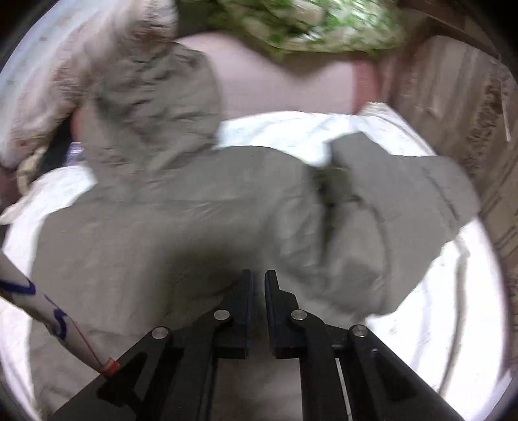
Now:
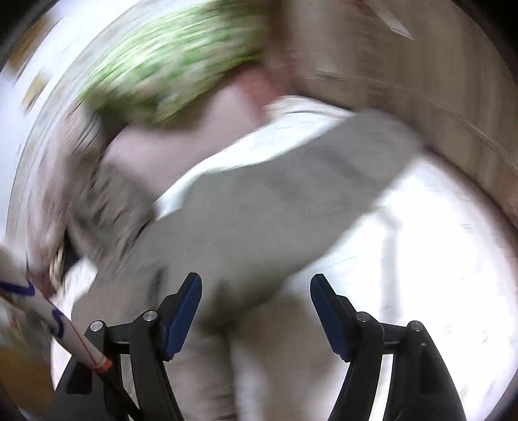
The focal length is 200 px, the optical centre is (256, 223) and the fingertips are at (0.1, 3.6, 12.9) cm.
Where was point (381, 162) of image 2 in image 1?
[465, 208]
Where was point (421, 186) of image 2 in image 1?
[475, 236]
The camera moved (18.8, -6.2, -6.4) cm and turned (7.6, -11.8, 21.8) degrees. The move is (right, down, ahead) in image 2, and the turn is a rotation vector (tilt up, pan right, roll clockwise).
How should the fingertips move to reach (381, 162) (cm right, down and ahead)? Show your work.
Same point in image 1: (465, 208)
Lens distortion: too large to triangulate
Estimated depth ≈ 18.1 cm
Right of the camera ≈ 13.9 cm
Down from the camera ≈ -6.8 cm
From the fingertips = (right, down, depth) - fingertips = (13.9, -6.8, 18.1) - (0.1, 3.6, 12.9) = (13.8, -10.4, 5.2) cm
Between the fingers? no
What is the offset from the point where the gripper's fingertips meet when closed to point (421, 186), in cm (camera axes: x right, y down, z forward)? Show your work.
Same point in image 1: (475, 236)
Lens distortion: too large to triangulate
Estimated depth ≈ 15.4 cm
Right of the camera ≈ 17.6 cm
Down from the camera ≈ -4.0 cm
From the fingertips = (right, down, depth) - fingertips = (17.6, -4.0, 15.4) - (0.1, 3.6, 12.9) = (17.5, -7.6, 2.5) cm
Between the fingers? no
